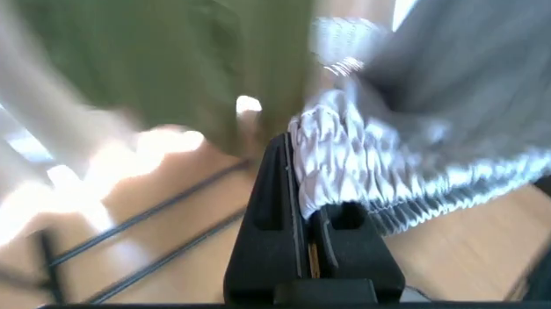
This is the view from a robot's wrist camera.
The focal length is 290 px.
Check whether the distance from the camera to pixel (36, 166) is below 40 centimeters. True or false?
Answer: False.
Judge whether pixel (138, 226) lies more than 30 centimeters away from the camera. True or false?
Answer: True.
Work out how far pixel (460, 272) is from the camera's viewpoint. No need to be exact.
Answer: 85 centimeters.
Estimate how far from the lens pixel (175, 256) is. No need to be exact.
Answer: 79 centimeters.
